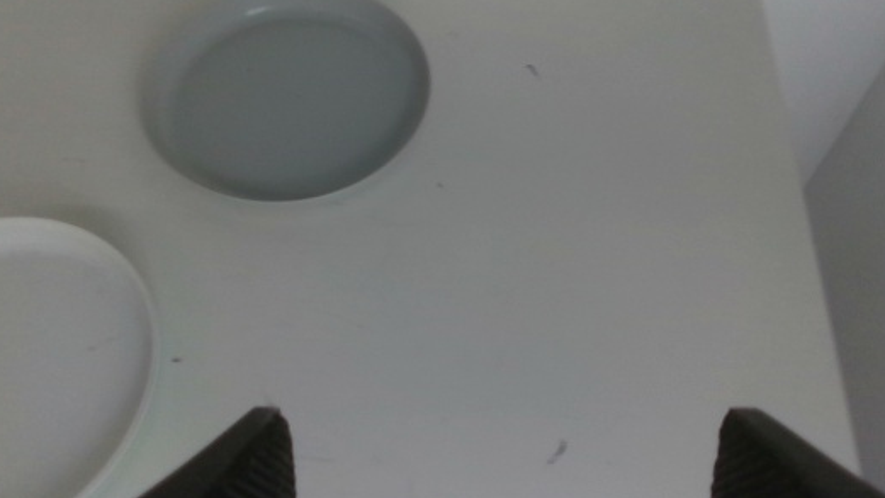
1. Should you shift left or right to be lined up with the white bowl located at (x=24, y=373)?
a) right b) left
b
2. how much to nudge the hand left or right for the grey bowl located at (x=291, y=94)
a) left 12.8 cm b) right 12.8 cm
a
3. Depth of the grey bowl located at (x=291, y=94) from the viewer?
a) 26.4 cm b) 52.7 cm
b
4. Would a 70 cm advance of the TCP along its approach vector fall short of the white bowl located at (x=24, y=373)?
a) Yes b) No
b
